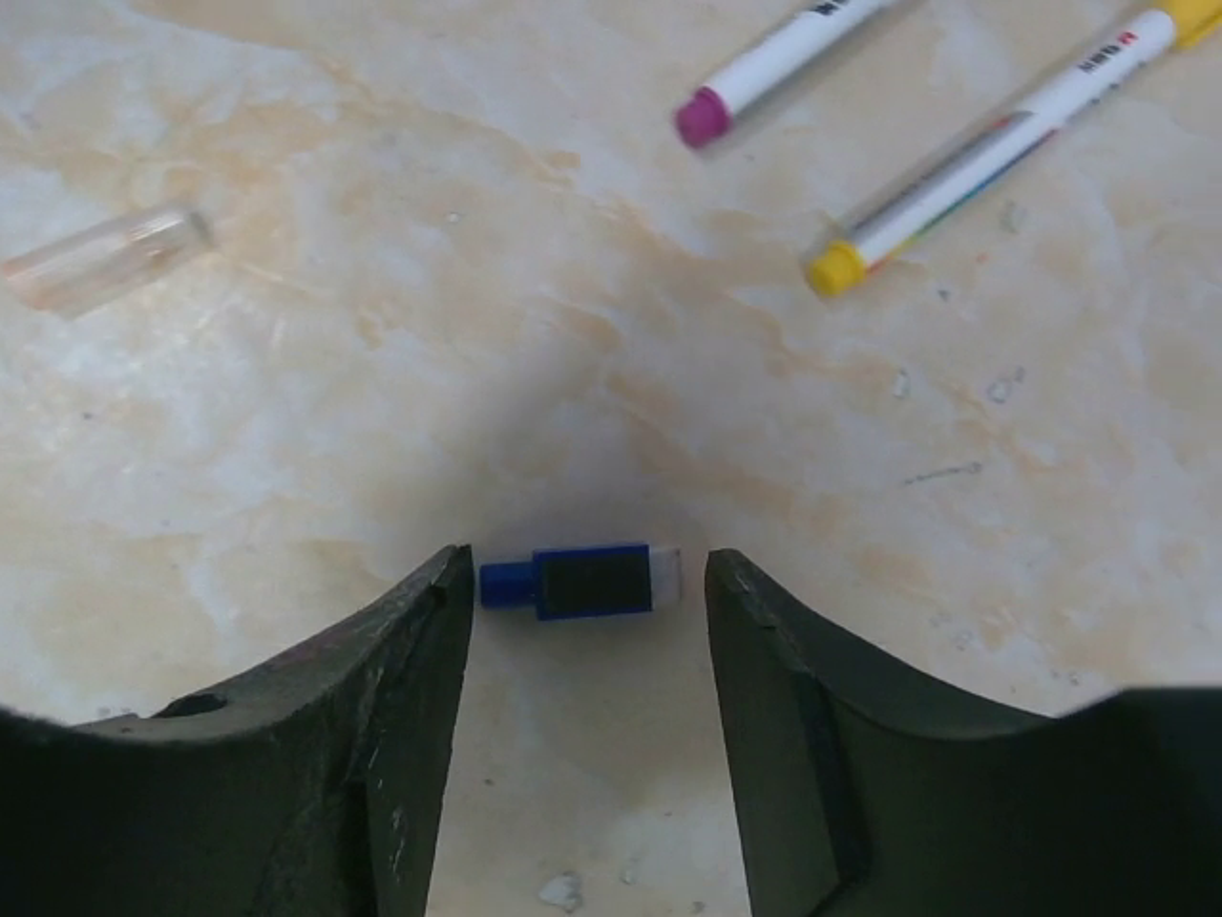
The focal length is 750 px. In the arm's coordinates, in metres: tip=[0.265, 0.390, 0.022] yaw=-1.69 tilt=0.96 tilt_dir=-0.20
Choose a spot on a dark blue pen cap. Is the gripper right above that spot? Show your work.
Dark blue pen cap: pixel (506, 583)
Going straight down, the gripper lands at: (592, 565)
Offset right in the picture ≈ -0.017 m
Offset up in the picture ≈ -0.003 m
Picture right, in the arm's axes = (cos(yaw), sin(yaw)) = (cos(-1.69), sin(-1.69)) = (-0.119, -0.993)
Picture up, in the arm's axes = (-sin(yaw), cos(yaw)) = (0.993, -0.119)
Move = offset right × picture right + offset up × picture up = -0.017 × (-0.119, -0.993) + (-0.003) × (0.993, -0.119) = (-0.001, 0.017) m
New position = tip + move = (0.265, 0.390) + (-0.001, 0.017) = (0.264, 0.407) m
Distance to move = √((-0.001)² + 0.017²) = 0.017 m
Lined up (within 0.02 m)? 0.017 < 0.02, so yes
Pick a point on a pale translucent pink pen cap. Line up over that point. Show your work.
Pale translucent pink pen cap: pixel (83, 272)
Going straight down, the gripper lands at: (592, 565)
Offset right in the picture ≈ -0.100 m
Offset up in the picture ≈ 0.056 m
Picture right, in the arm's axes = (cos(yaw), sin(yaw)) = (cos(-1.69), sin(-1.69)) = (-0.119, -0.993)
Picture up, in the arm's axes = (-sin(yaw), cos(yaw)) = (0.993, -0.119)
Move = offset right × picture right + offset up × picture up = -0.100 × (-0.119, -0.993) + 0.056 × (0.993, -0.119) = (0.068, 0.093) m
New position = tip + move = (0.265, 0.390) + (0.068, 0.093) = (0.333, 0.483) m
Distance to move = √(0.068² + 0.093²) = 0.115 m
Lined up before the move (within 0.02 m)? 0.115 ≥ 0.02, so no
